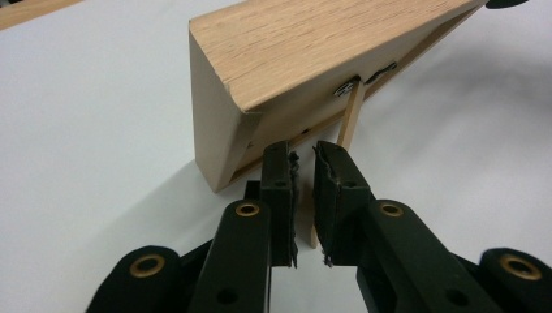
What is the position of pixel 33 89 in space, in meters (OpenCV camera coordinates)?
(-0.193, -0.053, 0.223)

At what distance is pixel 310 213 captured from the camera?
167mm

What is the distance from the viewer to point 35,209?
165 mm

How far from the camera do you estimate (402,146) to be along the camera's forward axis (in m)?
0.197

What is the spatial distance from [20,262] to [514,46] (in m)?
0.420

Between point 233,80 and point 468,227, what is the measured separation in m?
0.168

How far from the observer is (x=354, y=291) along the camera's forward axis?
0.470 ft

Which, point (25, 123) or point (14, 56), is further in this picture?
point (14, 56)

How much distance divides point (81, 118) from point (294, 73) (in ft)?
0.659

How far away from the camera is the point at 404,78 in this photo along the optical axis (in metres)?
0.238

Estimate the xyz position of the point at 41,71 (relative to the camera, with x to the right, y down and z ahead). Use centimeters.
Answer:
(-19.7, -7.2, 23.6)

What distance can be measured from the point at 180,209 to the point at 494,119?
23.7 centimetres

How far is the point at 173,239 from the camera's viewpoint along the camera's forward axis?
0.514 feet

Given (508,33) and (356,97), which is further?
(508,33)

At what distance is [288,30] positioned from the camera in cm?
7.5

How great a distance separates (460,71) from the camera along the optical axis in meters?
0.247

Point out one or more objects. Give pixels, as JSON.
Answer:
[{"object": "strut", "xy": [352, 114]}]

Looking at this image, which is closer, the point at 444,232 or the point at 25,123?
the point at 444,232
